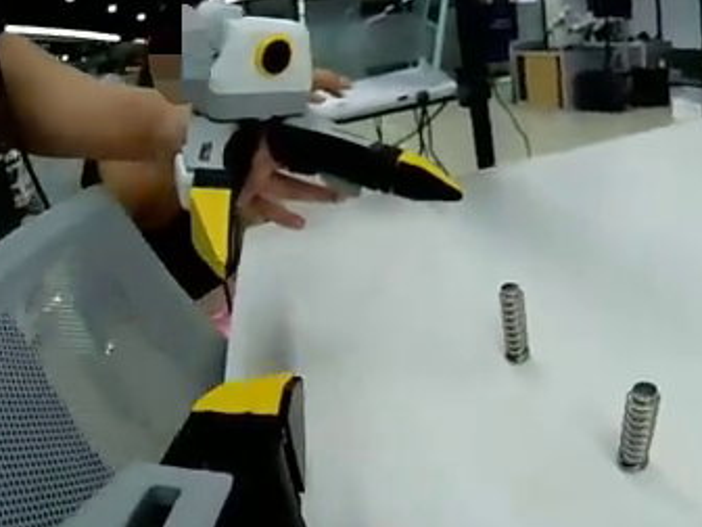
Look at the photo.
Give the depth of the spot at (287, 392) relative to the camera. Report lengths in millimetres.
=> 144 millimetres
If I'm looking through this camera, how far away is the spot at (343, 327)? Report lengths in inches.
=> 14.7 inches
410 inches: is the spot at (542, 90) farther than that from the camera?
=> no
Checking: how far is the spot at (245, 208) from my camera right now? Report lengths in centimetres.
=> 33.5 centimetres
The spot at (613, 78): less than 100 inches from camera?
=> no
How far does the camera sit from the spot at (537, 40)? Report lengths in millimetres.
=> 4941 millimetres
